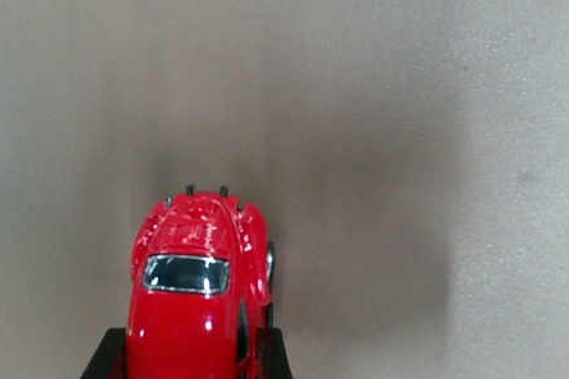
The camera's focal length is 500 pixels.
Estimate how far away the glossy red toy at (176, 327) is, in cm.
15.0
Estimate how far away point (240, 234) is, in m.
0.152
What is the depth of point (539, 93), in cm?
14.0
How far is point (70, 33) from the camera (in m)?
0.178
